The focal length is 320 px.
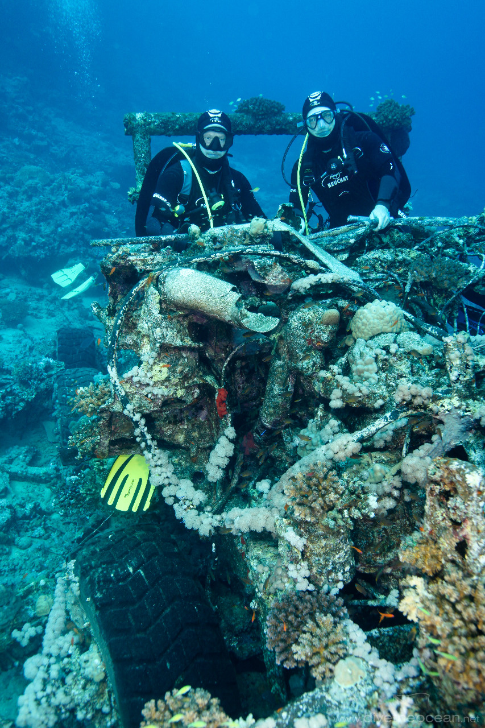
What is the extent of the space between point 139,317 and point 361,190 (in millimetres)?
5074

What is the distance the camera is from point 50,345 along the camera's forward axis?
10.8 meters

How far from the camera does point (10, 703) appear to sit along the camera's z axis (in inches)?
131

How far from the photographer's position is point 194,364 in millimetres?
3234

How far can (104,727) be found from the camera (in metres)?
2.57

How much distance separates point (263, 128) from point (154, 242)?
17.8ft

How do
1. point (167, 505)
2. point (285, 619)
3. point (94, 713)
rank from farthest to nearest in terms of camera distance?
point (167, 505) → point (94, 713) → point (285, 619)

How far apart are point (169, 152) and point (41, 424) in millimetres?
6711

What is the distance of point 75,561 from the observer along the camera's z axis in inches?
119

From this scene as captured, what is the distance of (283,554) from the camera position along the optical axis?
91.9 inches

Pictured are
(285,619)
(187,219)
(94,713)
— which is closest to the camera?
(285,619)

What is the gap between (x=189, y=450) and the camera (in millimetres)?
3705

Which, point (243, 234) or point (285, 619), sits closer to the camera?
point (285, 619)

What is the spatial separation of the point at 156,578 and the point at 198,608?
42cm

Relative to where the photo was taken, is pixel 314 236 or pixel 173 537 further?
pixel 314 236

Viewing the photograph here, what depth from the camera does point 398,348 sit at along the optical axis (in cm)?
277

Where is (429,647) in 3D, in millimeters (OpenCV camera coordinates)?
(943, 1428, 1603)

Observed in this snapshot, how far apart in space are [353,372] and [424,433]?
2.42 feet

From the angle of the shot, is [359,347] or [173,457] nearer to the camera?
[359,347]

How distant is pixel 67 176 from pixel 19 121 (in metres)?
10.2

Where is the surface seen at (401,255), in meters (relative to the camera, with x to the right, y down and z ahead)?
(2.10, -1.44, 4.21)

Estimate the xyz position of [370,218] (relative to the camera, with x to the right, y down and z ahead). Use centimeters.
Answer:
(180, -205, 448)

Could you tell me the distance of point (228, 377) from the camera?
3.43 m
